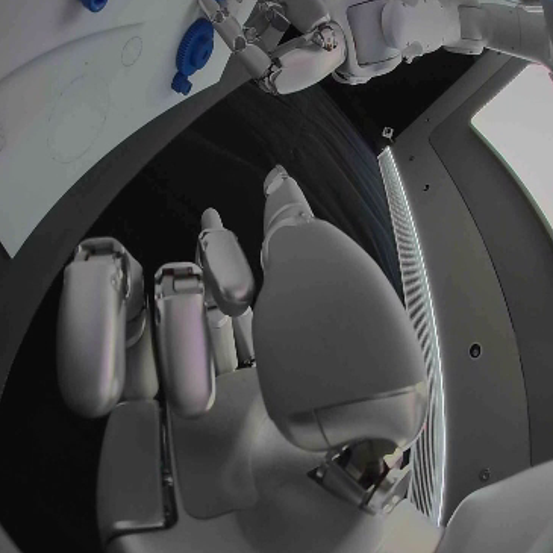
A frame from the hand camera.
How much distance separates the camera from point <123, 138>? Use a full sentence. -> Point <123, 138> lies at roughly 16.9 centimetres from the camera.
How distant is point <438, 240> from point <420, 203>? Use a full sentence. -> The 3D distance between point <420, 203> and point <438, 240> comes to 47.0 centimetres.
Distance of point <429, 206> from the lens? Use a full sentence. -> Point <429, 206> is at a depth of 175.1 centimetres.
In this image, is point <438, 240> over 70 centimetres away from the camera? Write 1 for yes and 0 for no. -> 1
